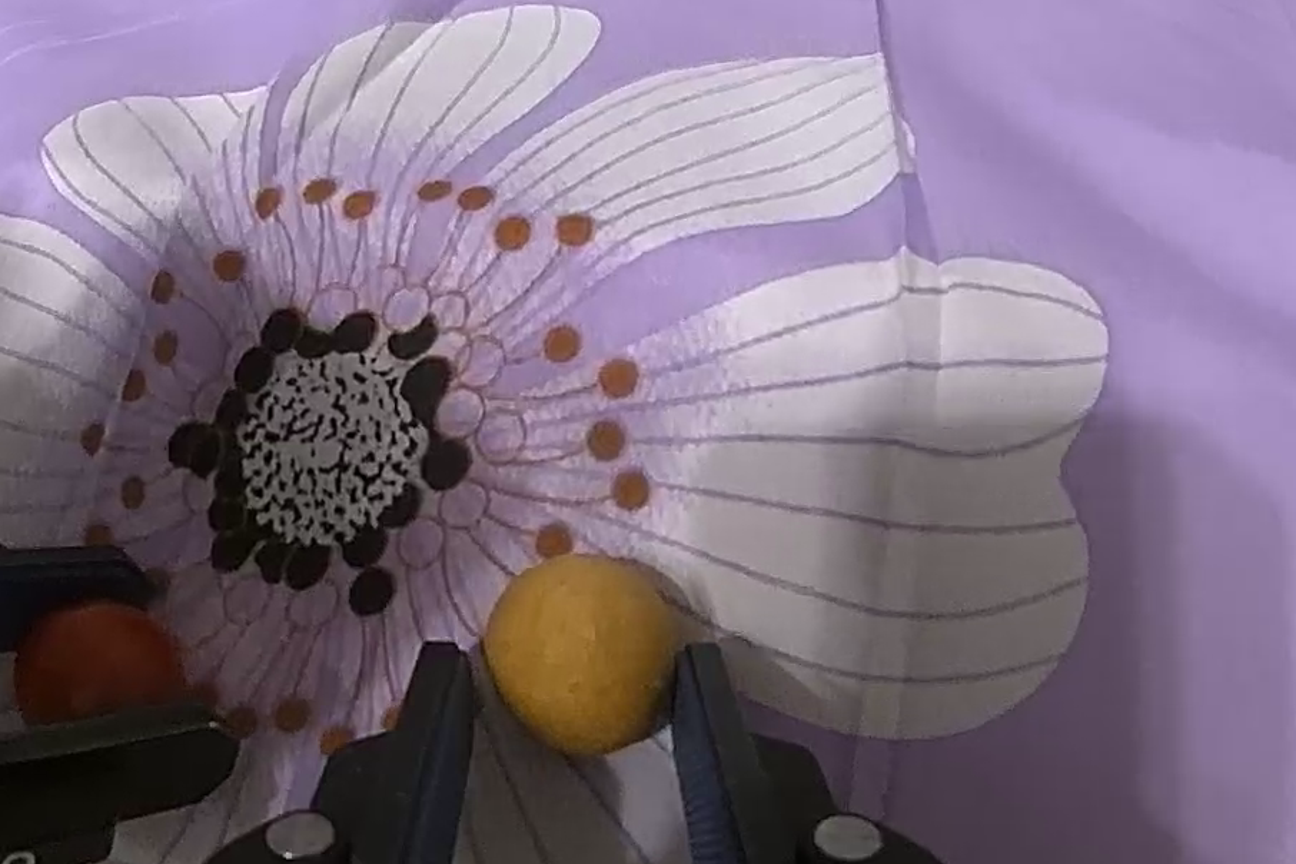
Does the green-yellow fruit measure less than 1.1 cm from side to side?

no

In this picture, how far from the camera is the green-yellow fruit? Round it. Reply in plain English.

The distance from the camera to the green-yellow fruit is 11 cm.

What's the depth of the red tomato in this frame? Round it. Reply in plain English.

The red tomato has a depth from the camera of 11 cm.

